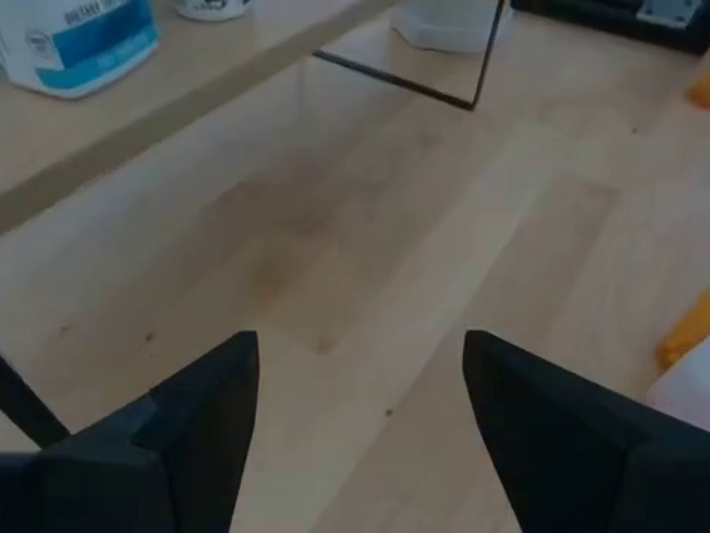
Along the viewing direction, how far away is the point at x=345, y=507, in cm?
About 21.0 centimetres.
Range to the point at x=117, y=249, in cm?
About 30.1 centimetres.
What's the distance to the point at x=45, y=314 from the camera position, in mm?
About 264 millimetres.
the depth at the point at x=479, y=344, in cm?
About 10.0 centimetres.
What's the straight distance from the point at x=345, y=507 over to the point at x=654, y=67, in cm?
About 53.1 centimetres.
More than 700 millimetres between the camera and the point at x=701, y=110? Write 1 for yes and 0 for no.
0
